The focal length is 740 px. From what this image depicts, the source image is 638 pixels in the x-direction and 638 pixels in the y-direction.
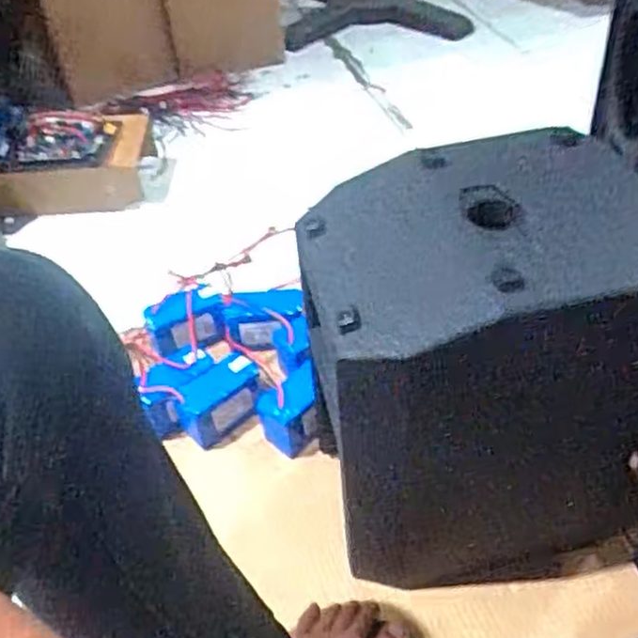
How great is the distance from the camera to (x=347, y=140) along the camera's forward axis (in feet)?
5.735

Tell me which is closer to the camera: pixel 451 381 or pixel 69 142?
pixel 451 381

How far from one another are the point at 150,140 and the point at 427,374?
1.158m

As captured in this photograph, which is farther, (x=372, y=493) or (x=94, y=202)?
(x=94, y=202)

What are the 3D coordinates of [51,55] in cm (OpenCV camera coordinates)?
(-67.0, -65.8, 188.3)

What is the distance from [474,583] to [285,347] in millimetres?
398

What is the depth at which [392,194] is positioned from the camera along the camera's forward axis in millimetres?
681

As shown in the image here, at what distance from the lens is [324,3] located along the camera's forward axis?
210.9 cm

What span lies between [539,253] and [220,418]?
1.692 feet

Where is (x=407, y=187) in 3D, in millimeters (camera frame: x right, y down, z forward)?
(81, -120, 677)

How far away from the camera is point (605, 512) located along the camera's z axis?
733 mm

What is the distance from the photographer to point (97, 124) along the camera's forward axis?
1361 millimetres

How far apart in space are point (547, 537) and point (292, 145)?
119.0 centimetres

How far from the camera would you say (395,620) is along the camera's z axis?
75.0 cm

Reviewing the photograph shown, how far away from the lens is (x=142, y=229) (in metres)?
1.748

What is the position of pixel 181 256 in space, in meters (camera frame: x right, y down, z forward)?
(-0.334, -0.153, 1.814)

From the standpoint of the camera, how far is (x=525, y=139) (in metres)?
0.706

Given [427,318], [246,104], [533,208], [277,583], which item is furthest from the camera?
[246,104]

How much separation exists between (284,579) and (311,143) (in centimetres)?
110.0

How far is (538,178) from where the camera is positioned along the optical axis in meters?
0.641

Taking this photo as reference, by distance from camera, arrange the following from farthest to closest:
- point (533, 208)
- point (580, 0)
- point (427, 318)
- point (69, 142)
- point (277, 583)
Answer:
point (580, 0)
point (69, 142)
point (277, 583)
point (533, 208)
point (427, 318)

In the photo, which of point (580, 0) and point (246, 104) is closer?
point (246, 104)

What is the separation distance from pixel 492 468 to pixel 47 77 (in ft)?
5.562
